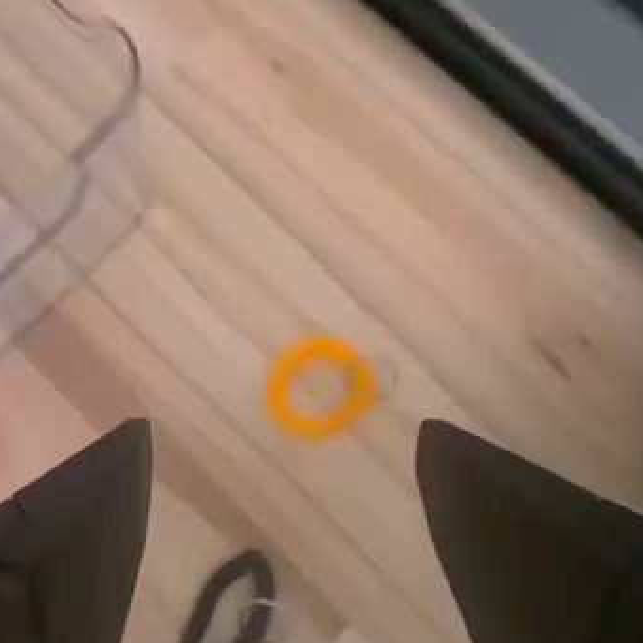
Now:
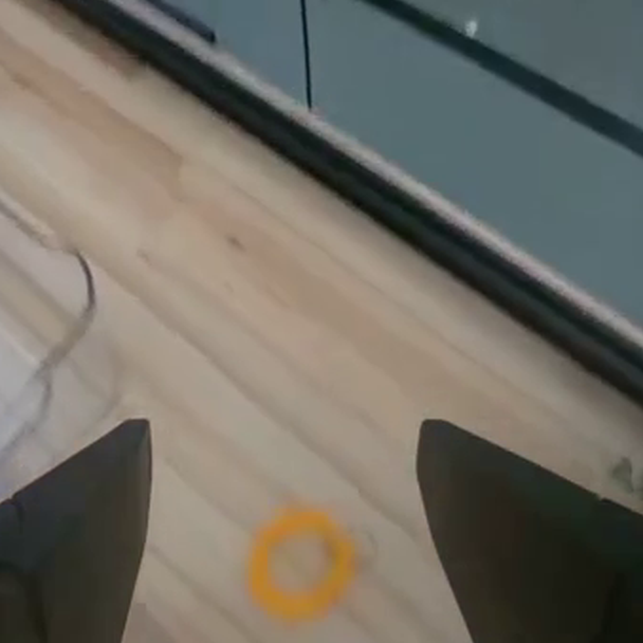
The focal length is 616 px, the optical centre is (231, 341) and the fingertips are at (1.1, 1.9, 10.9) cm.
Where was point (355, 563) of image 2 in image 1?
[374, 392]
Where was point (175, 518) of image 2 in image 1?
[192, 338]
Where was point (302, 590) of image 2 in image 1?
[319, 414]
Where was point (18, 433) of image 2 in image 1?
[35, 241]
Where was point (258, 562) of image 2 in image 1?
[276, 384]
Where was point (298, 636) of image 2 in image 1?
[313, 457]
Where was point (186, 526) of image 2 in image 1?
[205, 347]
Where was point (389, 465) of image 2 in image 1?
[418, 306]
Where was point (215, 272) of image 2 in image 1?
[253, 95]
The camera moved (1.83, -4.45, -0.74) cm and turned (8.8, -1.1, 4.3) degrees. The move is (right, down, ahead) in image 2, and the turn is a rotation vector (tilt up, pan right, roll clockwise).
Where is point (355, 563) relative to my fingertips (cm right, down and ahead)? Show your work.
Same point in image 1: (374, 392)
Lens distortion: small
Without the rotation = (374, 392) rotated by (-8.8, 1.1, -4.3) degrees = (397, 478)
Disparity in y = 478 - 563 = -85 px
Pixels from centre = 478 - 341 = 137 px
Depth = (focal length * move down - pixels from centre * move ahead) / disparity = (616 * (-4.45) - 137 * (-0.74)) / (-85) = (-2741.2 - (-101.38)) / (-85) = -2639.82 / (-85) = 31.1 cm
Right of the camera = (x - centre x) * depth / focal length = (355 - 231) * 31.1 / 616 = 6.3 cm
Down from the camera = (y - centre y) * depth / focal length = (563 - 341) * 31.1 / 616 = 11.2 cm
Offset = (right, down, depth) - fingertips = (6.3, 11.2, 31.1) - (1.1, 1.9, 10.9) = (5.2, 9.3, 20.2) cm
Would the fingertips close on that exact spot? no
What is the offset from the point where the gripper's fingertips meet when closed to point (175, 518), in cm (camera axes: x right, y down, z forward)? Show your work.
Same point in image 1: (192, 338)
Lens distortion: small
Without the rotation = (192, 338) rotated by (-8.8, 1.1, -4.3) degrees = (207, 436)
Disparity in y = 436 - 518 = -82 px
Pixels from centre = 436 - 341 = 95 px
Depth = (focal length * move down - pixels from centre * move ahead) / disparity = (616 * (-4.45) - 95 * (-0.74)) / (-82) = (-2741.2 - (-70.3)) / (-82) = -2670.9 / (-82) = 32.6 cm
Right of the camera = (x - centre x) * depth / focal length = (175 - 231) * 32.6 / 616 = -3.0 cm
Down from the camera = (y - centre y) * depth / focal length = (518 - 341) * 32.6 / 616 = 9.4 cm
Offset = (right, down, depth) - fingertips = (-3.0, 9.4, 32.6) - (1.1, 1.9, 10.9) = (-4.1, 7.5, 21.7) cm
Would the fingertips close on that exact spot? no
